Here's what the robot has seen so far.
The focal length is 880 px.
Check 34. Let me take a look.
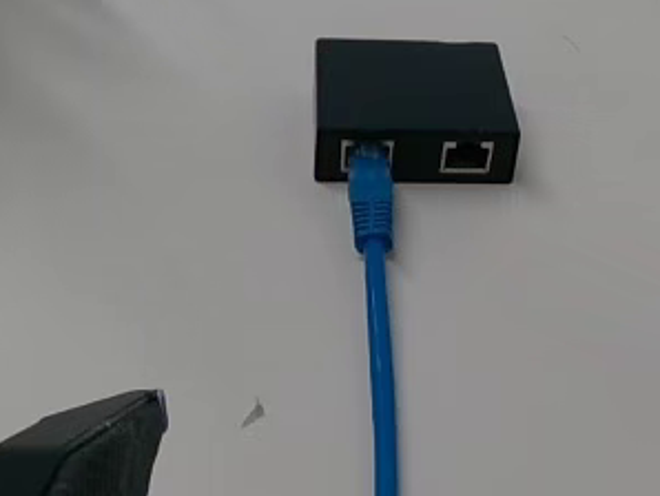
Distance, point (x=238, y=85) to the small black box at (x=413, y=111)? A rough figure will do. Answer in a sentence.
I'd say 6 cm.

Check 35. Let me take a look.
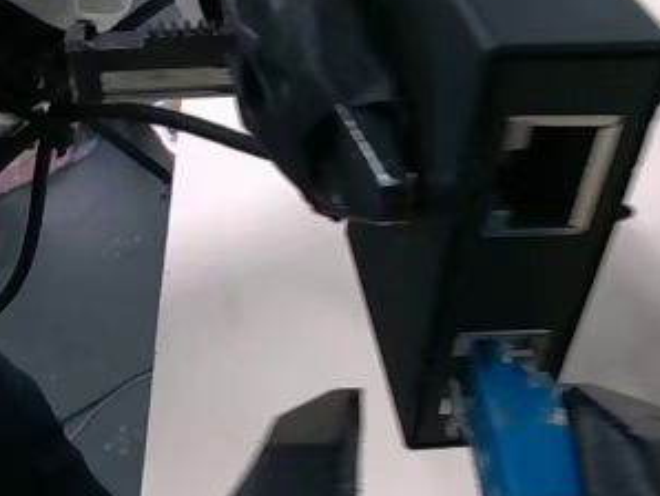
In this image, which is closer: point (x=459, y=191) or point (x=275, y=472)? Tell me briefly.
Looks like point (x=275, y=472).

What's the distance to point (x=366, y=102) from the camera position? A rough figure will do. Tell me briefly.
Roughly 11 cm from the viewpoint.

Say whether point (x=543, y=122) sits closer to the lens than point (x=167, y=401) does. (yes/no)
Yes

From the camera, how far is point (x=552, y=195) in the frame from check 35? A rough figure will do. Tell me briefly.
10 cm or so.

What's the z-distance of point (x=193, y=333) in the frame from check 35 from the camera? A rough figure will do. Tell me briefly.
34 cm, roughly.

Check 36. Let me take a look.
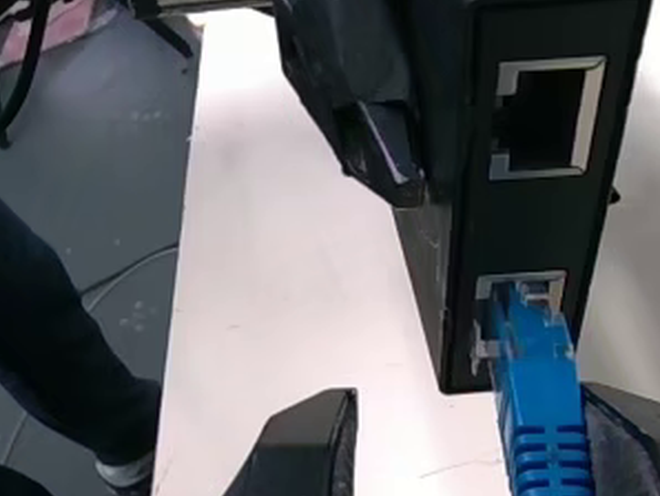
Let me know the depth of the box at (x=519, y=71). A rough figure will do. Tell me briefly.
10 cm from the camera.

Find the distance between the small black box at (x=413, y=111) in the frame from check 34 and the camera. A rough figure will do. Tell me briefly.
Approximately 24 cm.

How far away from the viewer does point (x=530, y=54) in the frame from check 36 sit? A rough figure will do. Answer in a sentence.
It's 10 cm away.

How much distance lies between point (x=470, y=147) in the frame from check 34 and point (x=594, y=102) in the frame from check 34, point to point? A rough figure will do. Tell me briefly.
Estimated: 6 cm.

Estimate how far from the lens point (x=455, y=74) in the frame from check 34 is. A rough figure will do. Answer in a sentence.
I'd estimate 25 cm.

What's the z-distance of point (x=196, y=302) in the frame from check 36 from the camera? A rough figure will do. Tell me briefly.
29 cm.

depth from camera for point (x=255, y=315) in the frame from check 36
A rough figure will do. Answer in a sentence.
It's roughly 28 cm from the lens.

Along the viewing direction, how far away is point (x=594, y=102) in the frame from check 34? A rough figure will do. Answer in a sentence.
It's about 27 cm away.

